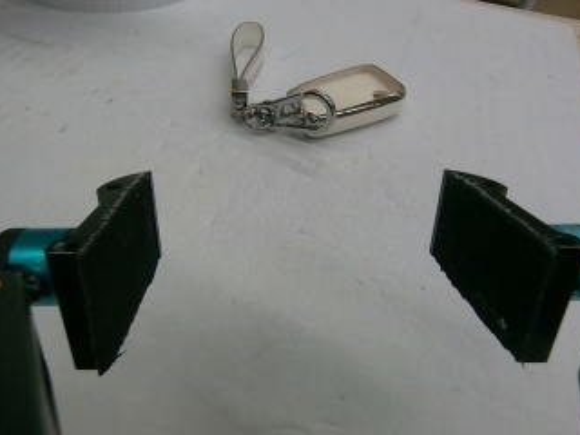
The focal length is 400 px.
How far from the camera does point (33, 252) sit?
7.6 cm

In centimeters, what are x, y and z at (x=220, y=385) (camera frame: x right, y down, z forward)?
(-2.2, 5.3, 12.3)

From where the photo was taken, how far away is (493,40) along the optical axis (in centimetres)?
31.2

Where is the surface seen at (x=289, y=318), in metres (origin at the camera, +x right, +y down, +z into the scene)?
(-0.001, 0.036, 0.141)

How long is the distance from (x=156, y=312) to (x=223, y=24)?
240mm

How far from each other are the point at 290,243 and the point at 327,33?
203mm

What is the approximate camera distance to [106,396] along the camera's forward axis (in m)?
0.117

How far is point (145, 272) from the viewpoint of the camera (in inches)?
3.91

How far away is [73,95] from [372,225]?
0.183 metres

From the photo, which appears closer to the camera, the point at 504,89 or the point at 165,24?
the point at 504,89

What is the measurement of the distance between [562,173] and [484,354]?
0.124 metres

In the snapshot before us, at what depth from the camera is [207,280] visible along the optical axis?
148 millimetres

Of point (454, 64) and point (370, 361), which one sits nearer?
point (370, 361)

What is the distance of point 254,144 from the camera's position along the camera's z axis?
204 mm

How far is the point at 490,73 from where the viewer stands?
27.6 centimetres

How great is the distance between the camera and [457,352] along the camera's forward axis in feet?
0.457

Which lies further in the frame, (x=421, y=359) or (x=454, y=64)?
(x=454, y=64)

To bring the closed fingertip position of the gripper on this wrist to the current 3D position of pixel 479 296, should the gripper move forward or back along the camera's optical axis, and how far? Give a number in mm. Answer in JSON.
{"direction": "back", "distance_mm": 19}

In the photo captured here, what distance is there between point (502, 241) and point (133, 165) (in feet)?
0.522

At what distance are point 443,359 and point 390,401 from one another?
25 millimetres

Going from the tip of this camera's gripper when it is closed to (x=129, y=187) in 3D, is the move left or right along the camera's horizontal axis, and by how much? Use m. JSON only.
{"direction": "left", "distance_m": 0.040}

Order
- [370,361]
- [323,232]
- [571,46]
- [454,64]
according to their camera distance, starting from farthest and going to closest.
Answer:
[571,46], [454,64], [323,232], [370,361]

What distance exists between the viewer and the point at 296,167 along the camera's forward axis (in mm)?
194

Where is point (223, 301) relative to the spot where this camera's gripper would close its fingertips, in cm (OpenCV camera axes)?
(-2.6, 2.4, 3.0)

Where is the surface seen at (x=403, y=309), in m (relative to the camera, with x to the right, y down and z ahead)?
(0.041, 0.034, 0.148)

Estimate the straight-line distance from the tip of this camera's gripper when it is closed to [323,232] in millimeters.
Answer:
57

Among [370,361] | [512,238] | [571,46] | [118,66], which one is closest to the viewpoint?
[512,238]
